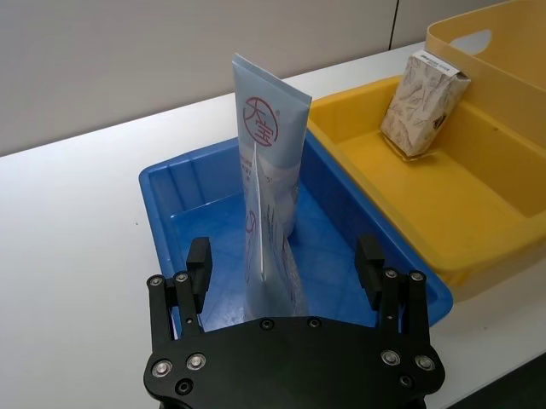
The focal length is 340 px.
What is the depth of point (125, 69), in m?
0.47
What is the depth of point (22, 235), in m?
0.36
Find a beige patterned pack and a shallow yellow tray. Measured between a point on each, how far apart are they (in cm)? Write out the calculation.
Beige patterned pack: at (431, 87), depth ≈ 36.9 cm
Shallow yellow tray: at (467, 204), depth ≈ 37.1 cm
Gap in the image plane ≈ 13.6 cm
Depth gap = 37.1 - 36.9 = 0.2 cm
Total distance = √(gap in the image plane² + depth gap²) = √(13.6² + 0.2²) = 13.6 cm
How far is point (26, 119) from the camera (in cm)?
44.7
